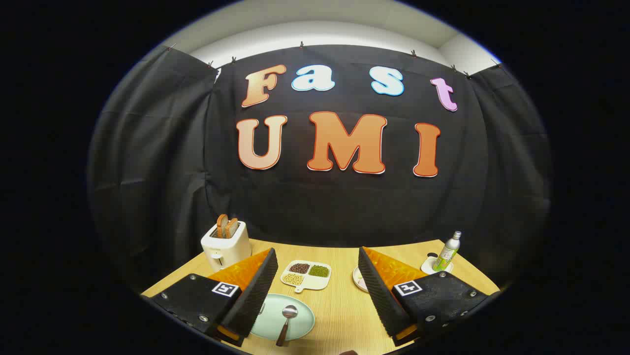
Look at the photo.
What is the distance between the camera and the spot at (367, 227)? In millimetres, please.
760 mm

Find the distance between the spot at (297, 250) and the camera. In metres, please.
0.682 m

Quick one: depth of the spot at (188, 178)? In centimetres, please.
71.4 cm

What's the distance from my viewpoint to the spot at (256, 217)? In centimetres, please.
83.3 cm

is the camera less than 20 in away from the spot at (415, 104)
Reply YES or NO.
NO

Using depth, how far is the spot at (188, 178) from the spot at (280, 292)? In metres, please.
0.839 m

